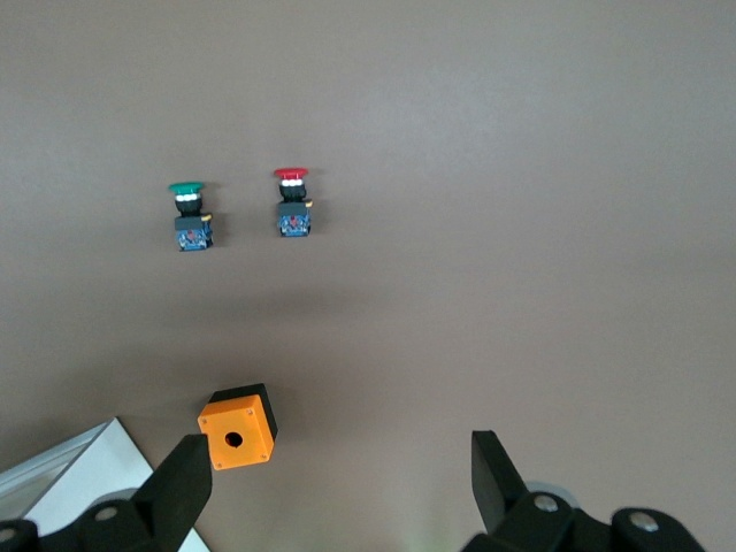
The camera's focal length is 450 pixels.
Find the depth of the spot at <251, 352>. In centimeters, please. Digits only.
58.8

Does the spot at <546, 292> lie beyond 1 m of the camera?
no

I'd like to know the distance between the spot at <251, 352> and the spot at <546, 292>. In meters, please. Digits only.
0.393

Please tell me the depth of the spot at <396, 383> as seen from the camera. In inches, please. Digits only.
23.7

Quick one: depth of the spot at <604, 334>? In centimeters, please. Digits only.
58.6

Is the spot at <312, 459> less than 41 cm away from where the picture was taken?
no

